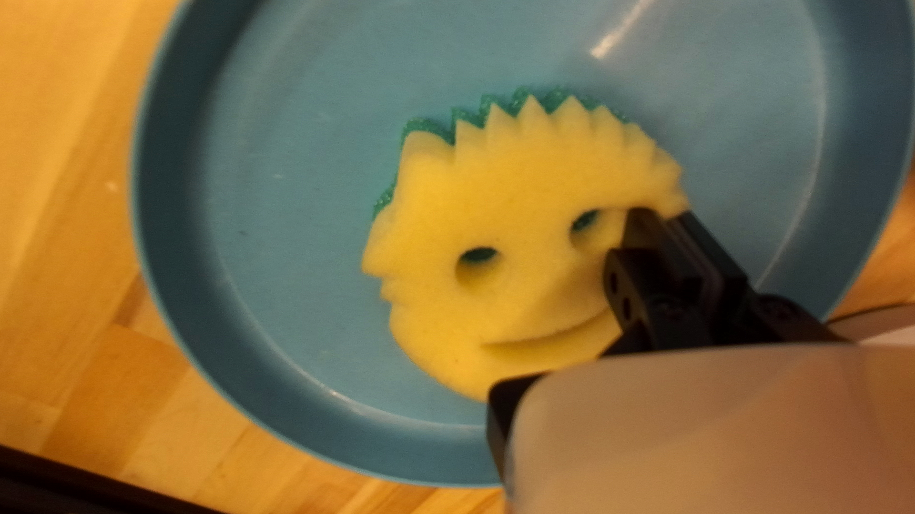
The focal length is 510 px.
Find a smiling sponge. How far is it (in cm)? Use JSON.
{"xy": [510, 199], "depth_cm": 14.3}
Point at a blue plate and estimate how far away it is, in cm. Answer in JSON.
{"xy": [764, 84], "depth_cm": 16.9}
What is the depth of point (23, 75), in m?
0.150
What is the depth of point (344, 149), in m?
0.167
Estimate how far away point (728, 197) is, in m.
0.190
